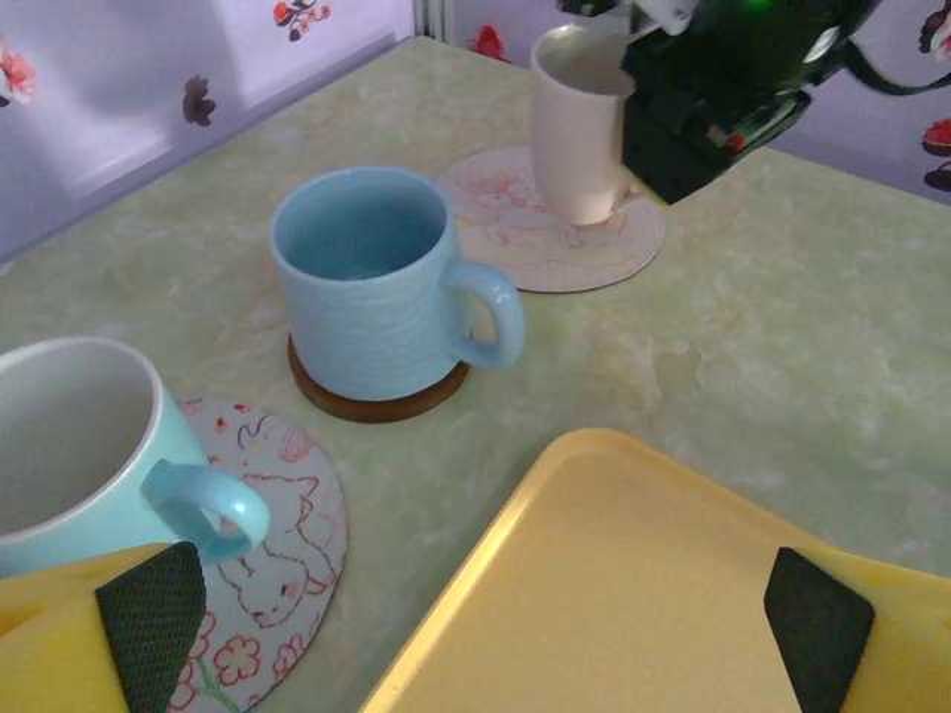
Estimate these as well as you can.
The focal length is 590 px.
Compared with the jaws, the floral coaster at (513,239) is off to the right.
Relative to the gripper's fingertips, the tray at (656,548) is positioned 0.08 m to the right, 0.14 m down and 0.13 m forward.
In the gripper's frame, the cream cup at (577,127) sits relative to its pointing line, up or down, at 0.03 m up.
Measured sideways from the fingers, the position of the cream cup at (577,127) is 0.05 m to the right.
To be level with the floral coaster at (513,239), the gripper must still advance 0.34 m.
The estimated depth of the cream cup at (577,127) from the camera is 0.32 m.
